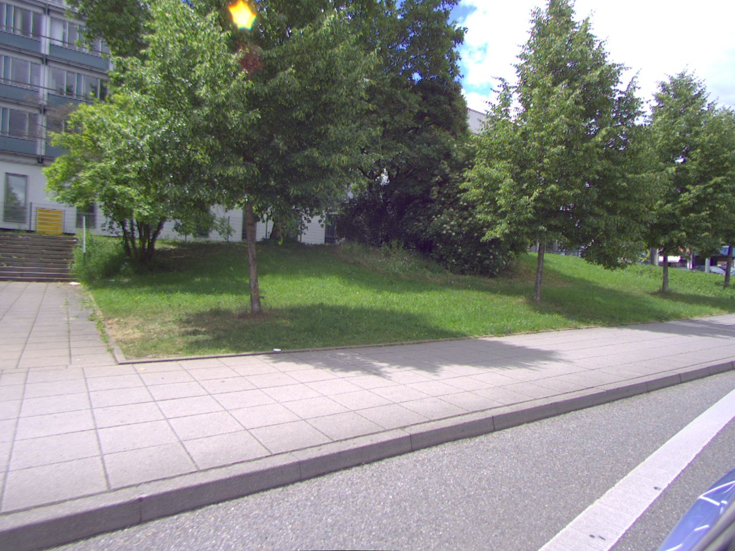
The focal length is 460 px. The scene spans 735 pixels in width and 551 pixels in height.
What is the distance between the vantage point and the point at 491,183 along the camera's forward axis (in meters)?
13.3

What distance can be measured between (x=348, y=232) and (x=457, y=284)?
369 inches

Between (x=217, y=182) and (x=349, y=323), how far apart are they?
3396 mm

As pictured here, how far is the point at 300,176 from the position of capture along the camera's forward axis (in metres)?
8.03

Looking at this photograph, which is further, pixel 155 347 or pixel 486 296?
pixel 486 296

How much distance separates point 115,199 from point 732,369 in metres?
13.6

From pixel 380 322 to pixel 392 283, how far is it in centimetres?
626

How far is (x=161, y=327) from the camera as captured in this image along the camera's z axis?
7281mm

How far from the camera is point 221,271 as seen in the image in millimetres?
14852

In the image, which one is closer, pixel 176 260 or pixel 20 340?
pixel 20 340

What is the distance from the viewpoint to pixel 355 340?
759cm

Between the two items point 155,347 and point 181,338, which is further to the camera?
point 181,338

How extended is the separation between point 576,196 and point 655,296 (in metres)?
8.30

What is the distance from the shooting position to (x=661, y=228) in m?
18.5

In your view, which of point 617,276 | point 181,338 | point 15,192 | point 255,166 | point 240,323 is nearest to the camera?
point 181,338

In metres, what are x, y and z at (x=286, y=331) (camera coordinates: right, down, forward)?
(-1.35, 0.90, 7.53)

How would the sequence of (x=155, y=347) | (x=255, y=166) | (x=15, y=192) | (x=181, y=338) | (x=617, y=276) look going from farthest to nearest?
(x=15, y=192)
(x=617, y=276)
(x=255, y=166)
(x=181, y=338)
(x=155, y=347)

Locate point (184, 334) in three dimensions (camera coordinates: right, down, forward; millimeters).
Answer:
(-2830, 880, 6954)

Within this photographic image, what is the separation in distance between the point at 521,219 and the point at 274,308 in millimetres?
7155

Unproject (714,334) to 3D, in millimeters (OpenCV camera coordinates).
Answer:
(7709, 1267, 10540)

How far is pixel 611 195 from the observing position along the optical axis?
489 inches

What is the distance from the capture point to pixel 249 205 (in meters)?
8.84

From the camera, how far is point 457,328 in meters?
9.01
